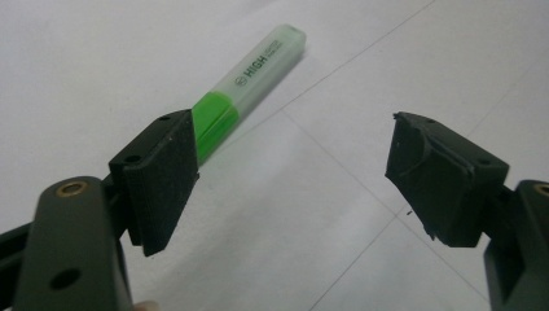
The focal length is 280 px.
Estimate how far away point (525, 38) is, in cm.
22.2
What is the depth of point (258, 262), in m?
0.14
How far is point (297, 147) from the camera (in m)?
0.17
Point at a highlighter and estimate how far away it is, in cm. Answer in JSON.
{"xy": [250, 83], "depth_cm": 17.2}
